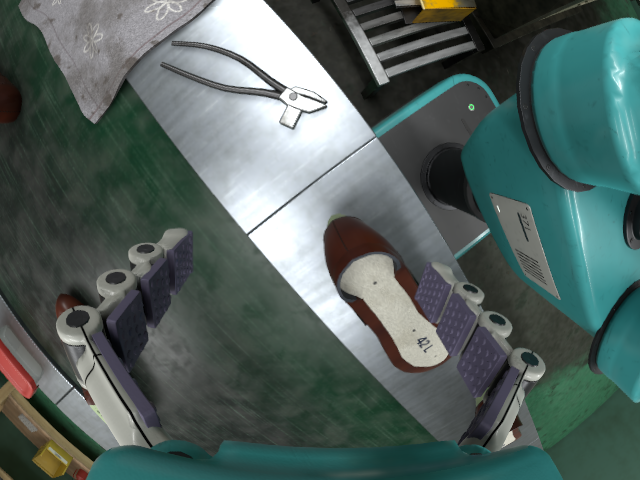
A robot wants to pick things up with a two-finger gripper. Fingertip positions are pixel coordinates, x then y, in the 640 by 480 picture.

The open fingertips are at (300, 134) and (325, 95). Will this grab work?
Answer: No

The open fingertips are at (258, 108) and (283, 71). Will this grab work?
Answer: Yes

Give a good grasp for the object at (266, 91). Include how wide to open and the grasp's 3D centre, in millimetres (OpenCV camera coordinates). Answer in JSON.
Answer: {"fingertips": [[225, 103], [254, 51]], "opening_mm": 72, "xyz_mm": [-94, -191, 319]}

